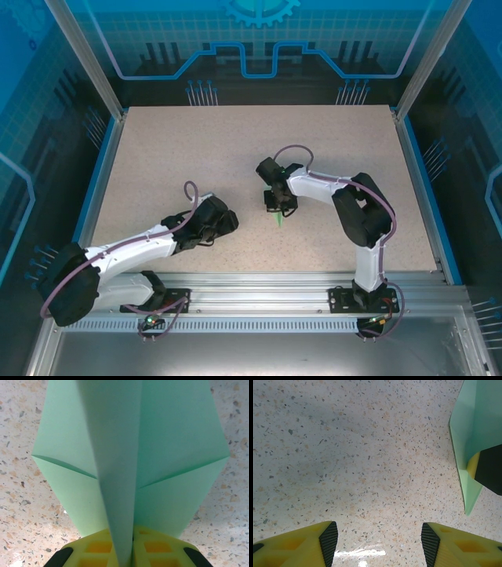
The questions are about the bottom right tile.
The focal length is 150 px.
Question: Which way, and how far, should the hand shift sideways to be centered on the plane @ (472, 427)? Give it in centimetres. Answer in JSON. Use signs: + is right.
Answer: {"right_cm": 14.1}

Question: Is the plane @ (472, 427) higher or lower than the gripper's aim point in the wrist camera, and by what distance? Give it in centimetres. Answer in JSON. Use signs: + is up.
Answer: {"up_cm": 3.2}

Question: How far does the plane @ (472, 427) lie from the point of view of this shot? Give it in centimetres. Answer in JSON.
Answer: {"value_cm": 22.9}

